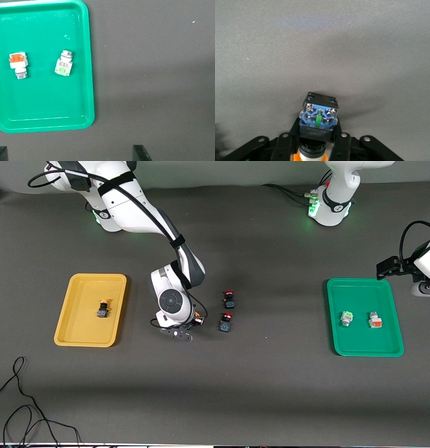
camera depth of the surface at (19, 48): 517 mm
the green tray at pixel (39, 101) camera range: 561 mm
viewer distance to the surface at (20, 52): 504 mm
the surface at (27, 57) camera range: 526 mm
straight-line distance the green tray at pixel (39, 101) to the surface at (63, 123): 87 mm
